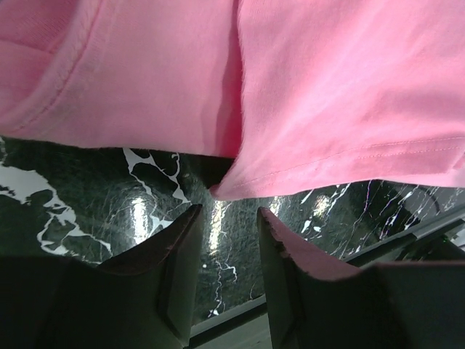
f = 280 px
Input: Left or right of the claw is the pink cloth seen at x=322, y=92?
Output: Right.
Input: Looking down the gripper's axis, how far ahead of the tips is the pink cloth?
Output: 3.9 centimeters.
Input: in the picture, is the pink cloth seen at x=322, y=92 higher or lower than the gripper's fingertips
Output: Higher.
